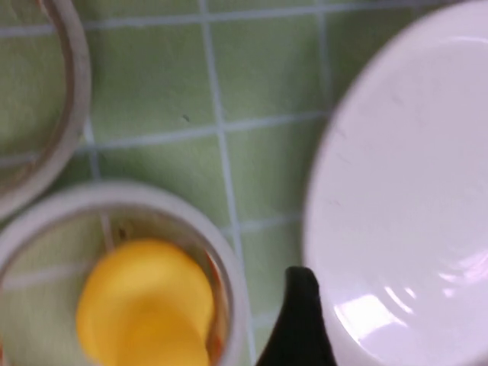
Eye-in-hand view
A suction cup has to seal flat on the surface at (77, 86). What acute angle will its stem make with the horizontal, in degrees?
29°
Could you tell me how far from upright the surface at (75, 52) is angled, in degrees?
37°
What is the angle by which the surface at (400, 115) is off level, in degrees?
1°
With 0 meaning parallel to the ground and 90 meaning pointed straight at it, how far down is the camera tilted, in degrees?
70°
